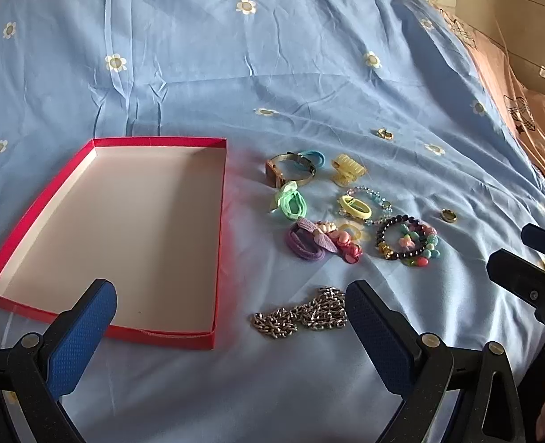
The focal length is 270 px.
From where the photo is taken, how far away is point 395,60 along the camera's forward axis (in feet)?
1.906

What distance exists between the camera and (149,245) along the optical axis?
0.236 metres

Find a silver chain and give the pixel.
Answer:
(300, 316)

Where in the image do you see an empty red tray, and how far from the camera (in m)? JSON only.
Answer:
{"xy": [125, 237], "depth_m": 0.239}

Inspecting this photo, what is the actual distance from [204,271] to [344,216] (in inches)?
6.34

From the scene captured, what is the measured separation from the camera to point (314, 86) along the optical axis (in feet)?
1.740

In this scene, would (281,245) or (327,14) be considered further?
(327,14)

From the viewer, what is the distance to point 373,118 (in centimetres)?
51.5

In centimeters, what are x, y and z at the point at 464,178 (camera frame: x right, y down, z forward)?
(31.0, -6.1, 35.5)

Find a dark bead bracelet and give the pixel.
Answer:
(405, 240)

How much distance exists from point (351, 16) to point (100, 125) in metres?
0.648

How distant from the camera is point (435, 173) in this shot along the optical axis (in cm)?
36.3

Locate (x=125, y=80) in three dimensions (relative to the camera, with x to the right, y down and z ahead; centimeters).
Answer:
(-28.0, -27.7, 42.8)

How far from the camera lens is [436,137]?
50.8cm

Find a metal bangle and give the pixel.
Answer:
(290,169)

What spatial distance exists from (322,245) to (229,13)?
1.809ft

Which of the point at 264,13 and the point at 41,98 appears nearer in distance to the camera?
the point at 41,98

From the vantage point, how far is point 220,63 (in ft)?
1.634

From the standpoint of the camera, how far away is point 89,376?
0.449ft

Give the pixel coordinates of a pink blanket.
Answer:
(531, 120)

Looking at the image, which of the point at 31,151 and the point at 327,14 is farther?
the point at 327,14

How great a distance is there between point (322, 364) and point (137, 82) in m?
0.548
